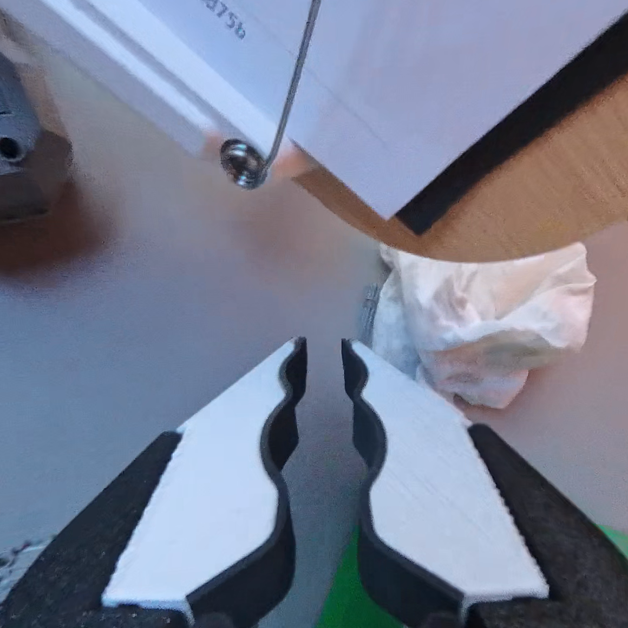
Q1. I'm wondering how far the spot at pixel (281,174) is from the spot at pixel (471,508). Report lengths in centimetres.
A1. 8.4 cm

Q2. Tell me the distance between the camera and the spot at pixel (475,93). Report lengths in centimetres.
A2. 9.1 cm

Q3. how far apart the spot at pixel (453,161) and the spot at pixel (111,304)
Report lengths in centimetres.
A3. 12.5 cm

Q4. Seen from the camera, which is farther off, the spot at pixel (111,304) or the spot at pixel (424,446)?
A4. The spot at pixel (111,304)

Q5. In terms of depth, which comes first from the camera: the spot at pixel (471,508) or the spot at pixel (453,161)?
A5. The spot at pixel (471,508)

Q6. If you measured from the camera, how much farther would the spot at pixel (281,174) be than the spot at pixel (86,569), in centimetres?
A6. 4.8 cm

